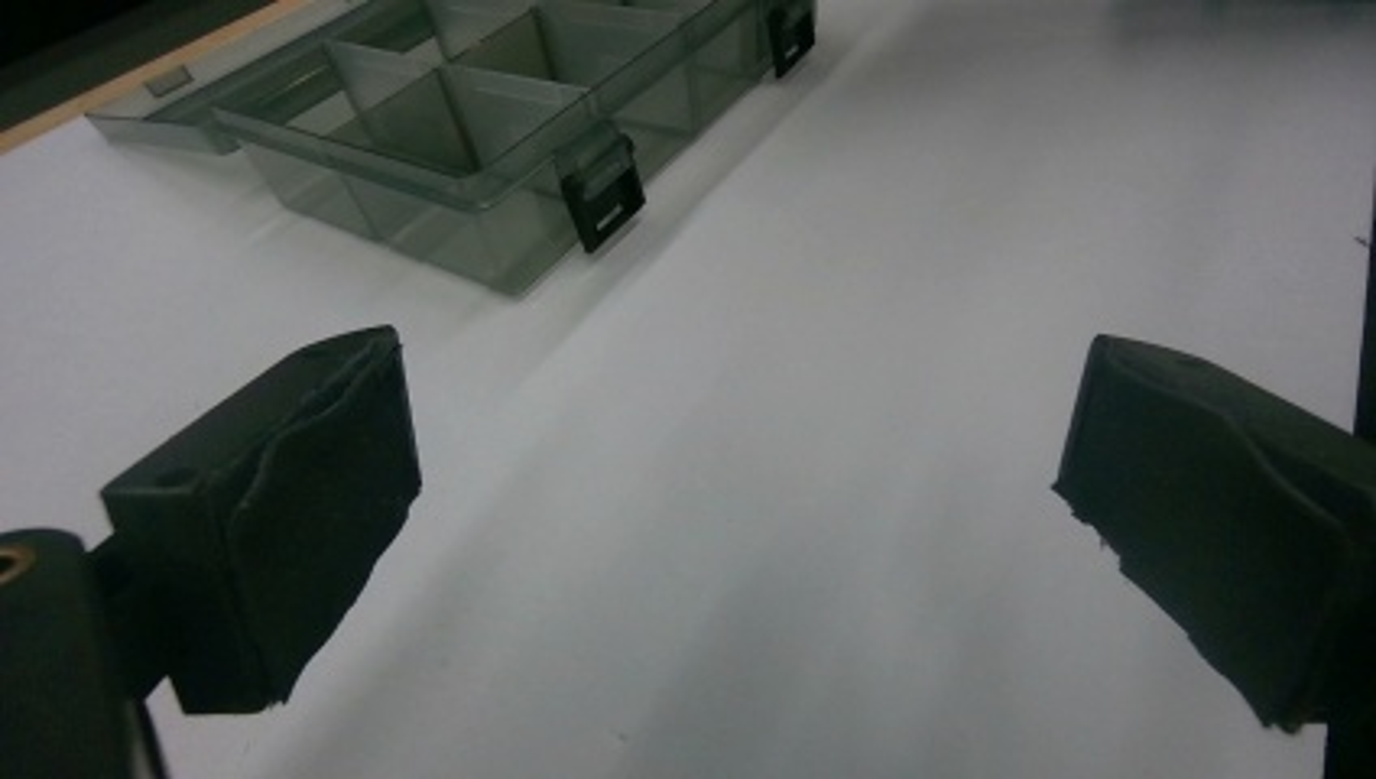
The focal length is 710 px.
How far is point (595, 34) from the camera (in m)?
0.24
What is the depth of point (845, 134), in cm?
24.6
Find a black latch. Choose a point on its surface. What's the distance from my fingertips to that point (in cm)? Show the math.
Where the fingertips would meet: at (752, 430), depth ≈ 11.2 cm
Black latch: at (598, 176), depth ≈ 20.0 cm
Ahead = object depth − fingertip depth = 20.0 − 11.2 = 8.8 cm
Right of the fingertips ≈ -3.5 cm
Down from the fingertips ≈ -6.7 cm
Straight-line distance = √(ahead² + right² + down²) = √(8.8² + (-3.5)² + (-6.7)²) = 11.6 cm
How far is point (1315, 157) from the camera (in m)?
0.20
